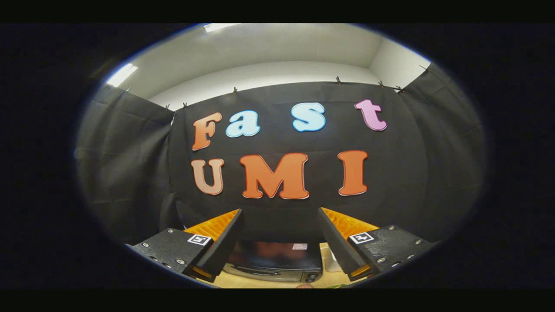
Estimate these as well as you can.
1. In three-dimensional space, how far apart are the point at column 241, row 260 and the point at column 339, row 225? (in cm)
55.7
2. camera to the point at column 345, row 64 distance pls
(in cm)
152.1
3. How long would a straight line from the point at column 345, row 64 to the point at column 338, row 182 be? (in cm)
213.9
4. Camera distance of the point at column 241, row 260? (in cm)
42.7
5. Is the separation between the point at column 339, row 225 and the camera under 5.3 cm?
No
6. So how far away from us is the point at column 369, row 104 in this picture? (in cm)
74.1
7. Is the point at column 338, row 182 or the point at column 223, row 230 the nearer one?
point at column 223, row 230
